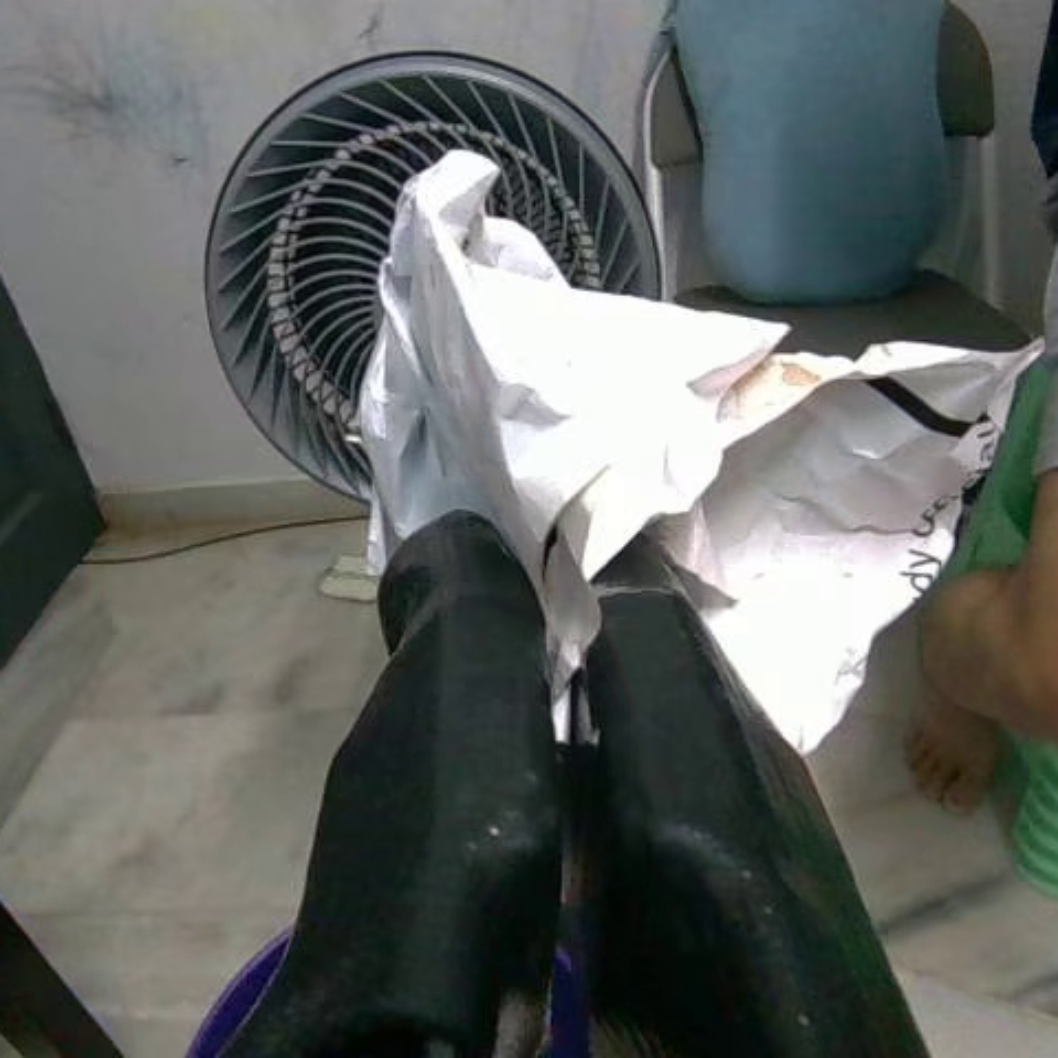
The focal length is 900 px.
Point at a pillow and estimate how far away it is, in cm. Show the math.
Location: (814, 100)
Endpoints: (704, 152), (942, 152)
Span in pixels = 942 - 704 = 238 px
Physical span ≈ 27.3 cm
Depth = focal length · physical span / span in pixels = 900 · 27.3 / 238 = 103.2 cm
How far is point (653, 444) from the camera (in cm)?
7.7
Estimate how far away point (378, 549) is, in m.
0.127
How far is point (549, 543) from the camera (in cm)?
7.1
